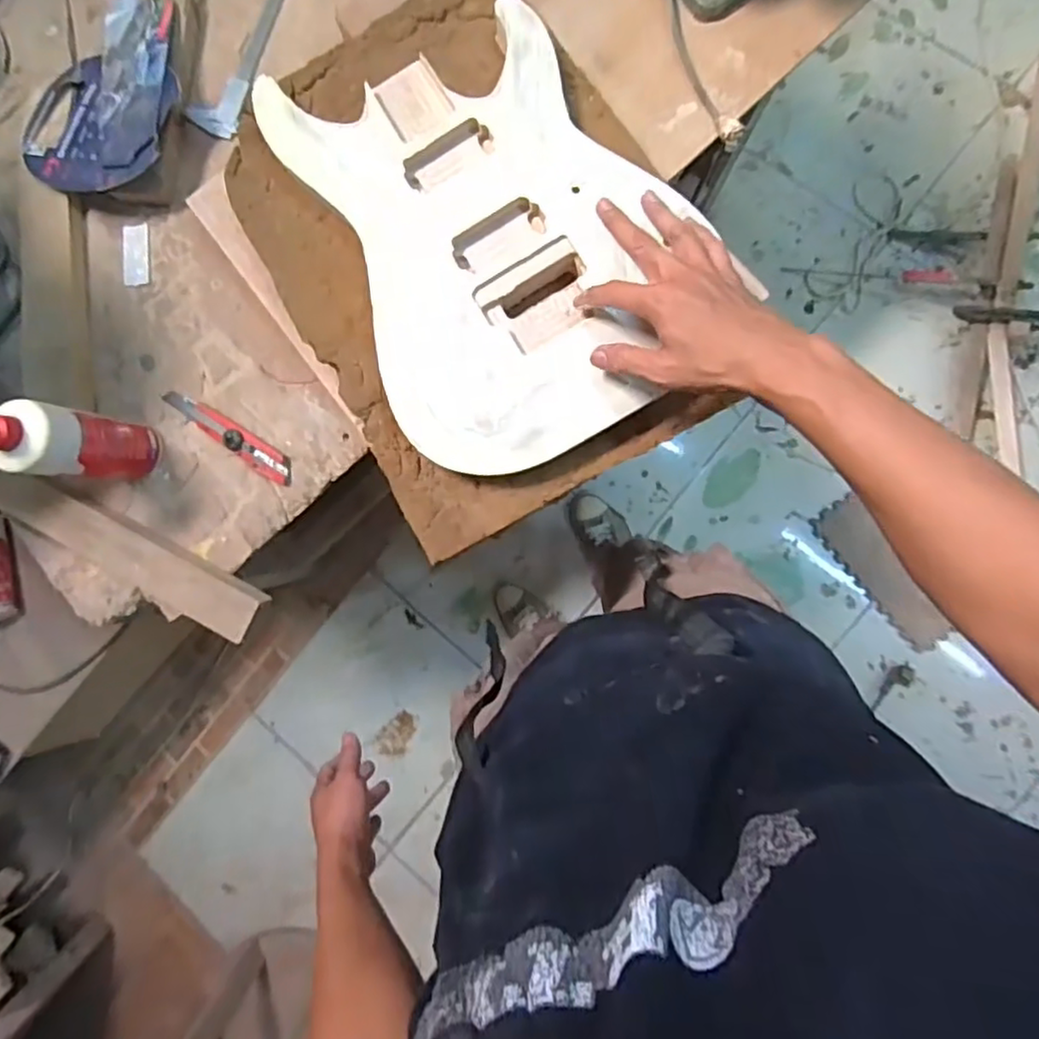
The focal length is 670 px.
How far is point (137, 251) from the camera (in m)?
0.793
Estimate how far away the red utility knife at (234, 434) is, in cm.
74.6
